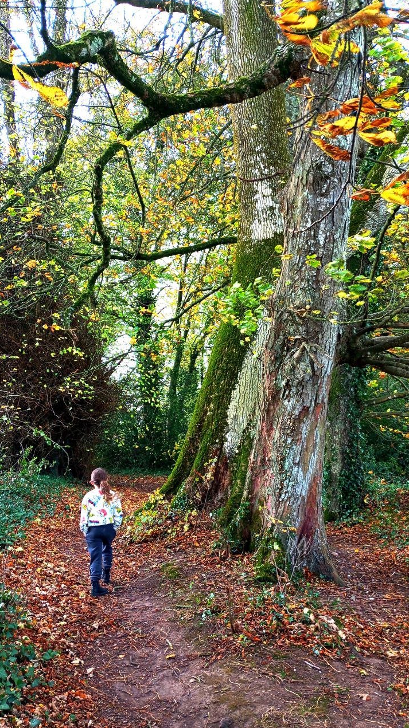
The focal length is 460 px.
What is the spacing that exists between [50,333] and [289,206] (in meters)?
7.61

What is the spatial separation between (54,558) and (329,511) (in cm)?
527

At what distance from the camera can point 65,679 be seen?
367cm

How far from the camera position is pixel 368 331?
676cm

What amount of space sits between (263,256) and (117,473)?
40.7 feet

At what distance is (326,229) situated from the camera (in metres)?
4.47

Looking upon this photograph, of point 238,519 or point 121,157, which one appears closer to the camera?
point 238,519

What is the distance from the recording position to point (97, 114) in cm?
1055

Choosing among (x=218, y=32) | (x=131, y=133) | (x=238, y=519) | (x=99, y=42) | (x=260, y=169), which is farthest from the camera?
(x=218, y=32)

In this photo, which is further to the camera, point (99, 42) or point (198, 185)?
point (198, 185)

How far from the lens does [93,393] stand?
1217 centimetres

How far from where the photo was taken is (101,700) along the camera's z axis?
3582 mm

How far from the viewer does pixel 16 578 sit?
5.09 meters

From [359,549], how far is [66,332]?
7.38m

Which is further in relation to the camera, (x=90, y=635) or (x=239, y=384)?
(x=239, y=384)

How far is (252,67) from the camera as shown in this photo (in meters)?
6.64

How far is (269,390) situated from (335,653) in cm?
241

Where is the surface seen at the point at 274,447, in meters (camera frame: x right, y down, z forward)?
(0.73, 0.87, 4.73)

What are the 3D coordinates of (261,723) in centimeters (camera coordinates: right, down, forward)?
(39, 246, 310)

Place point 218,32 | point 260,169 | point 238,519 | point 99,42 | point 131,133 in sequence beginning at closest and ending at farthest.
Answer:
point 99,42
point 131,133
point 238,519
point 260,169
point 218,32

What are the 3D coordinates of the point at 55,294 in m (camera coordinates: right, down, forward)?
(-2.77, -1.31, 8.49)

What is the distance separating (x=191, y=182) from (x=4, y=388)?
19.7ft

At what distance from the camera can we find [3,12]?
760 centimetres
